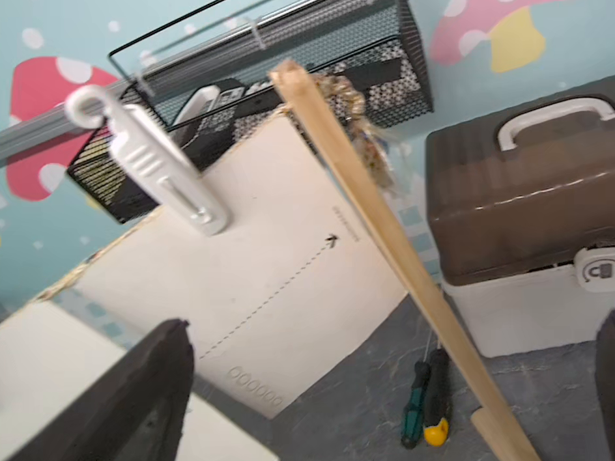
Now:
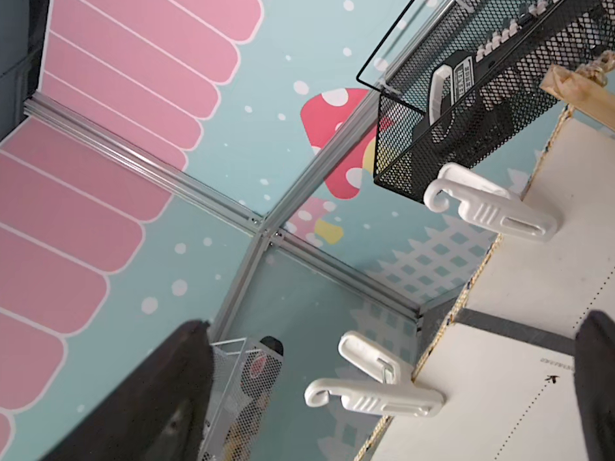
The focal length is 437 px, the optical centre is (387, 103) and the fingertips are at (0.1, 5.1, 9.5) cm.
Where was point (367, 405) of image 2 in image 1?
out of view
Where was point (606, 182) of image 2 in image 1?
[292, 199]
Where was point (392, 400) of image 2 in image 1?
out of view
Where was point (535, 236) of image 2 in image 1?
[195, 221]
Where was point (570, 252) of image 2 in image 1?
[229, 261]
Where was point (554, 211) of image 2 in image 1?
[228, 206]
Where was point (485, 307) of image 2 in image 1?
[103, 295]
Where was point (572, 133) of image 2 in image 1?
[279, 130]
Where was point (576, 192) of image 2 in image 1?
[259, 196]
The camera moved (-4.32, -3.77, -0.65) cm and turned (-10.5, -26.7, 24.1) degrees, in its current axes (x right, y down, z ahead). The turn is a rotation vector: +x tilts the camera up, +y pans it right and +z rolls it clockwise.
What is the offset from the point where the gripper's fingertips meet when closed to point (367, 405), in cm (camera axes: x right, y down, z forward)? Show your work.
Same point in image 1: out of view, so can't triangulate
Depth by eye ≈ 19.9 cm
Right of the camera ≈ -0.9 cm
Down from the camera ≈ 12.8 cm
Offset = (right, down, depth) − fingertips = (-0.9, 12.8, 19.9) − (0.1, 5.1, 9.5) = (-1.0, 7.7, 10.4) cm
If I closed now, would that point be between the fingertips? no
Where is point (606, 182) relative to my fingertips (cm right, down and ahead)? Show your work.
Same point in image 1: (292, 199)
Lens distortion: small
Corrected for the turn = (292, 199) rotated by (10.5, 26.7, -24.1) degrees = (525, 107)
Parallax in x = 525 − 606 = -81 px
Pixels from centre = 525 − 387 = 138 px
Depth = (focal length × move right − pixels from centre × move ahead) ÷ parallax = (437 × (-4.32) − 138 × (-0.65)) ÷ (-81) = (-1887.84 − (-89.7)) ÷ (-81) = -1798.14 ÷ (-81) = 22.2 cm
Right of the camera ≈ 11.2 cm
Down from the camera ≈ 3.7 cm
Offset = (right, down, depth) − fingertips = (11.2, 3.7, 22.2) − (0.1, 5.1, 9.5) = (11.1, -1.4, 12.7) cm
If I closed now, would that point be between the fingertips? no
